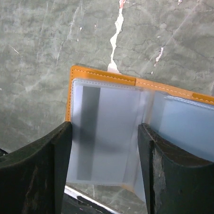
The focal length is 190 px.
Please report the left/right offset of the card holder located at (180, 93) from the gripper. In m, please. It's 0.051 m to the right.
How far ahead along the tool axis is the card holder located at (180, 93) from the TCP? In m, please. Approx. 0.008 m.
